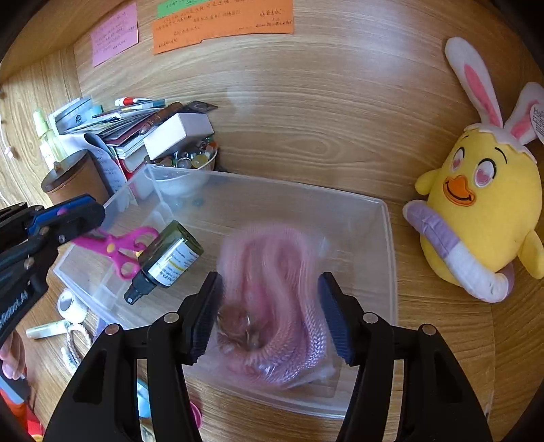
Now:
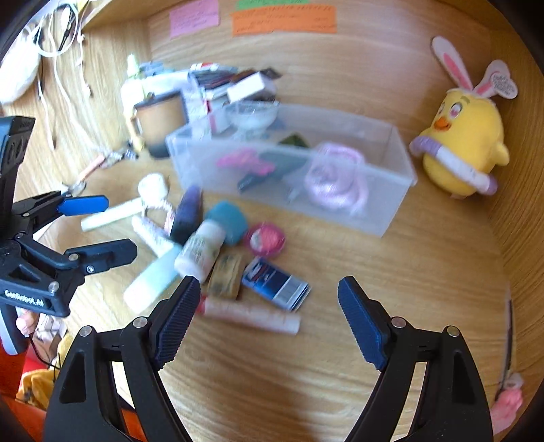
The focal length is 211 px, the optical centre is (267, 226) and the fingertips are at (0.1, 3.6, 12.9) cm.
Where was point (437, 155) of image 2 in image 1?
[447, 258]
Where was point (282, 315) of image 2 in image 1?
out of view
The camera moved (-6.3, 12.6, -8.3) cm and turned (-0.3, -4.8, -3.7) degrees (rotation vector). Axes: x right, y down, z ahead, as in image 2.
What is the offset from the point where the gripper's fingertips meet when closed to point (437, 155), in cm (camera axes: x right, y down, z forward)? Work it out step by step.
Same point in image 1: (447, 258)
Lens distortion: too large to triangulate
Depth by eye ≈ 19.5 cm
Right of the camera ≈ 21.9 cm
Down from the camera ≈ -9.2 cm
Offset = (right, down, depth) - fingertips = (21.9, -9.2, 19.5) - (0.1, 3.6, 12.9) = (21.8, -12.8, 6.6) cm
If I closed now, would that point be between the fingertips? no
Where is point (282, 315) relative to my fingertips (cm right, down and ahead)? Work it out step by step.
Same point in image 1: out of view, so can't triangulate
Depth by eye ≈ 13.3 cm
Right of the camera ≈ 1.0 cm
Down from the camera ≈ 6.0 cm
Offset = (right, down, depth) - fingertips = (1.0, 6.0, 13.3) - (0.1, 3.6, 12.9) = (0.9, 2.4, 0.4) cm
If I closed now, would that point be between the fingertips? no
